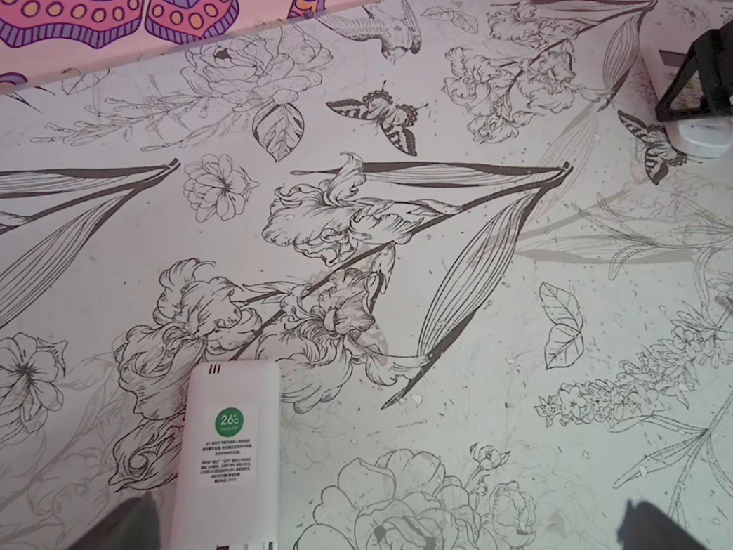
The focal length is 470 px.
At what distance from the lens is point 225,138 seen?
40.9cm

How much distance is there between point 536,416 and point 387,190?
199 mm

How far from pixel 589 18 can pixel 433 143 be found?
0.298 metres

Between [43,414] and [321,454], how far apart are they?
16.4 centimetres

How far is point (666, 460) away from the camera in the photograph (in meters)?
0.301

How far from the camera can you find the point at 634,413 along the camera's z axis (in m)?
0.315

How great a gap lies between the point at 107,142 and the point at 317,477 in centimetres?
30.2

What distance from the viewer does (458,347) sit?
0.330 metres

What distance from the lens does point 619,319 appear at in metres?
0.349

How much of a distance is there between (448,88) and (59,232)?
354 mm

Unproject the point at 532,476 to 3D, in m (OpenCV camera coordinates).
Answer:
(0.102, 0.115, 0.291)

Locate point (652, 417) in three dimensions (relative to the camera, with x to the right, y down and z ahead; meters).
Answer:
(0.193, 0.089, 0.314)

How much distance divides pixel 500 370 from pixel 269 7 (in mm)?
429

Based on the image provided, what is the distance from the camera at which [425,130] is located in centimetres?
43.2

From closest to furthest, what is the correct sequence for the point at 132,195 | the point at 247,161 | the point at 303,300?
the point at 303,300 → the point at 132,195 → the point at 247,161

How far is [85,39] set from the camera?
44.8 cm

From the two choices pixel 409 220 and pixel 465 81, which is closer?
pixel 409 220

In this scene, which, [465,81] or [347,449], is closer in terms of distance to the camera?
[347,449]

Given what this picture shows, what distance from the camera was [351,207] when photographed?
1.255ft

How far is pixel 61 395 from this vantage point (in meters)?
0.297

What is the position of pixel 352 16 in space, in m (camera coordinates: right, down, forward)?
(-0.015, -0.264, 0.509)

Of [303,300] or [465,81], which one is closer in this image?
[303,300]

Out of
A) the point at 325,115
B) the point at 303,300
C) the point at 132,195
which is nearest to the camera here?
the point at 303,300
